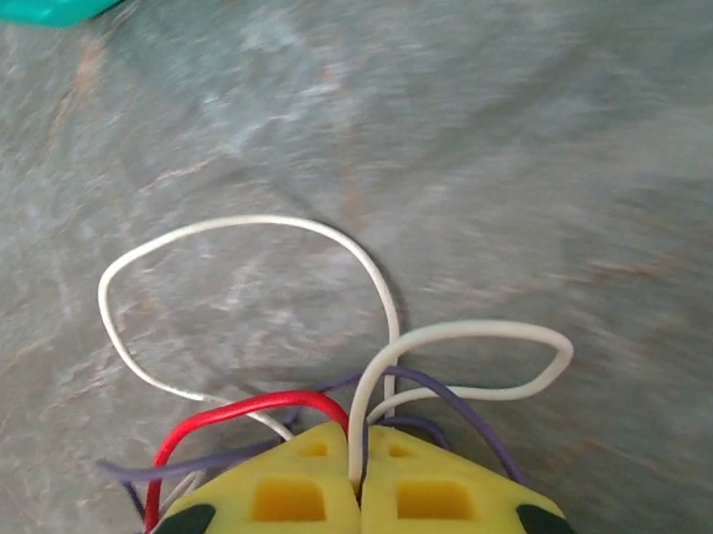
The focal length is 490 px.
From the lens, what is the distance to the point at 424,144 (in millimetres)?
90

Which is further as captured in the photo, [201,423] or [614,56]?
[201,423]

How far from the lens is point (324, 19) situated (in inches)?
3.95

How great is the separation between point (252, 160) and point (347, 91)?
0.028 meters

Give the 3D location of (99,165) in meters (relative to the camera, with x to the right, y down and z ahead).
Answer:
(-0.073, -0.029, 0.138)

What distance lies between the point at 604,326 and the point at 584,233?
0.60 inches

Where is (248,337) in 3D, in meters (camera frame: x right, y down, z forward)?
(-0.025, 0.016, 0.112)

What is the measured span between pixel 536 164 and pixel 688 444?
0.160 ft

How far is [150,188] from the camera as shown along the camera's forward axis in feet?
0.418

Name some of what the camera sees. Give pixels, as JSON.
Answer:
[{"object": "cream-white cable", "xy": [251, 221]}]

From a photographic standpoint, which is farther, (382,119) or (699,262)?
(382,119)

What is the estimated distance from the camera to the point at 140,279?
0.130m

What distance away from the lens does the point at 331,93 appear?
0.100m

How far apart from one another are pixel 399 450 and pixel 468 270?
0.033 metres

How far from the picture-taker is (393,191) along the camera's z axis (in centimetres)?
9.3

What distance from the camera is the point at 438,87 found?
0.290 ft

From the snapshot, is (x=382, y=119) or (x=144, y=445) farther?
(x=144, y=445)

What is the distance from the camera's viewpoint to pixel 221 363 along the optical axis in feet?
0.382
